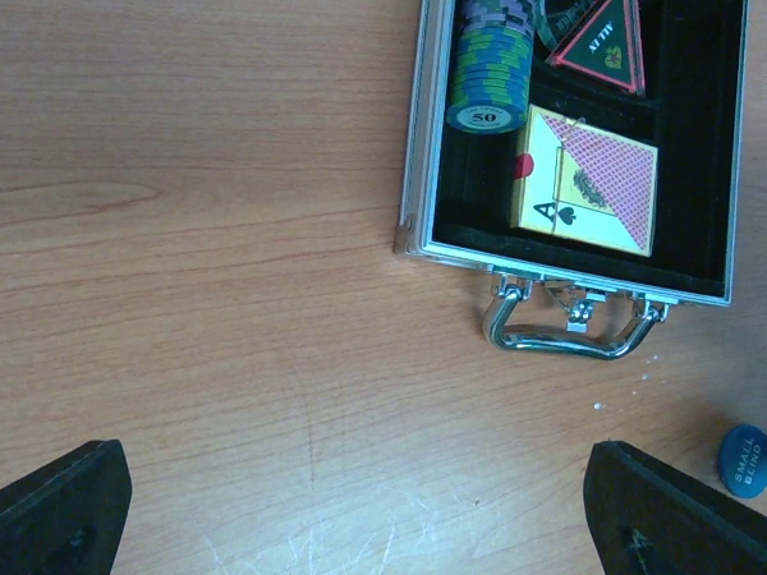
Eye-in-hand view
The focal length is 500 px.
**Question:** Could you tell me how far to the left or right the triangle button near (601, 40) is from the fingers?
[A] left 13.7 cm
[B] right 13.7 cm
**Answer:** B

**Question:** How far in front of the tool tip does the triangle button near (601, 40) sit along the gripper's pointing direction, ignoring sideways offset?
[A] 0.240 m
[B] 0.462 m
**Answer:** A

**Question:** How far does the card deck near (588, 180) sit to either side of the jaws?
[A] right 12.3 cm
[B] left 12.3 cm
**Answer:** A

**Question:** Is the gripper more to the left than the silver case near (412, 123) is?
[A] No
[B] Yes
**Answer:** B

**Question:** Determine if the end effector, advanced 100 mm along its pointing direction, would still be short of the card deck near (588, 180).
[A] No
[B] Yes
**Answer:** B

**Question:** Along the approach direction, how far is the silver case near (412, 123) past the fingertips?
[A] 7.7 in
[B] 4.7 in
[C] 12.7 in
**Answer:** A

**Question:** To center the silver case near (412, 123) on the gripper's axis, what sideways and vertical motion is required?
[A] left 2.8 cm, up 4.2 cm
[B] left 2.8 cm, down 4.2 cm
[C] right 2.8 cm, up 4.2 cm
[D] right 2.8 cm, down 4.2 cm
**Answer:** C

